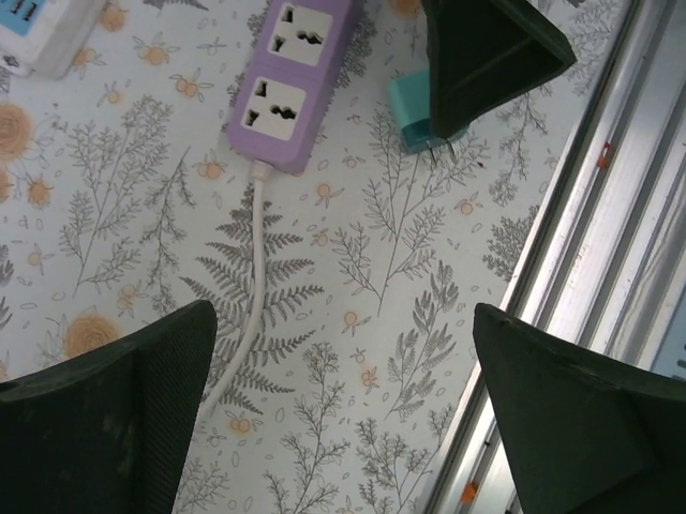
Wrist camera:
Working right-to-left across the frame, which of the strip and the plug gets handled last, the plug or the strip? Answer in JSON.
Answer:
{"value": "the strip"}
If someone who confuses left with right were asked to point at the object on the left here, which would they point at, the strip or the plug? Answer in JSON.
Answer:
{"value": "the plug"}
